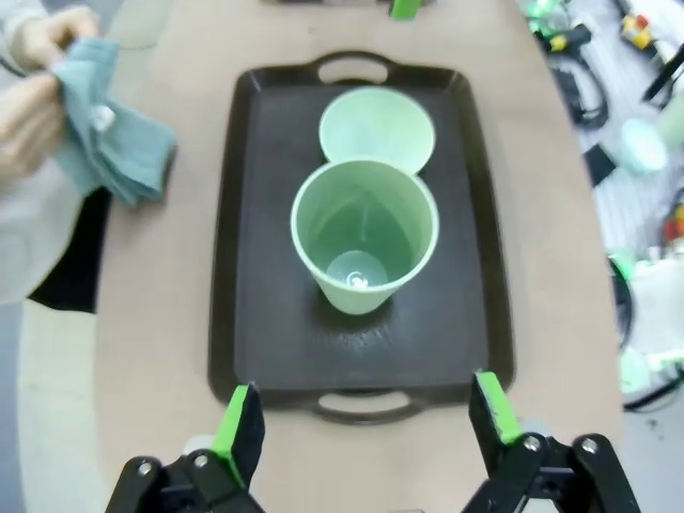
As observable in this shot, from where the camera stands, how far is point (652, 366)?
1.538 feet

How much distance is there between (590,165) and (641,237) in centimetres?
16.7

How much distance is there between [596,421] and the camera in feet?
1.12

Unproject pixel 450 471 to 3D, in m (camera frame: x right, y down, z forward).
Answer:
(0.106, 0.204, 0.332)

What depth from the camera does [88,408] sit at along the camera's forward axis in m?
1.13

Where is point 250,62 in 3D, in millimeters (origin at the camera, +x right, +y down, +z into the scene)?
(-123, -271, 468)

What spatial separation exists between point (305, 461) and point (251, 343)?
0.12 m

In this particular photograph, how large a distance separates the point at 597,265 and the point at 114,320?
554 mm

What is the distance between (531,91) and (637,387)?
48.3cm

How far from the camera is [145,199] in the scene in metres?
0.41

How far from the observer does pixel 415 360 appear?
36.0cm

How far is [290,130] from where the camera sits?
0.43 meters

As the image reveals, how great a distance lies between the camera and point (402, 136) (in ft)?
1.25

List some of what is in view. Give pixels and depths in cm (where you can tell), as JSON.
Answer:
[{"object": "folded teal mat", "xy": [107, 139]}, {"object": "tumbler", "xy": [363, 251], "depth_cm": 38.0}]

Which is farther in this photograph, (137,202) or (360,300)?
(137,202)

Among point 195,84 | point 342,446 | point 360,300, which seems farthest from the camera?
point 195,84

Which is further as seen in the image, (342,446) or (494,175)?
(494,175)

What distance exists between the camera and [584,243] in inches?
15.79
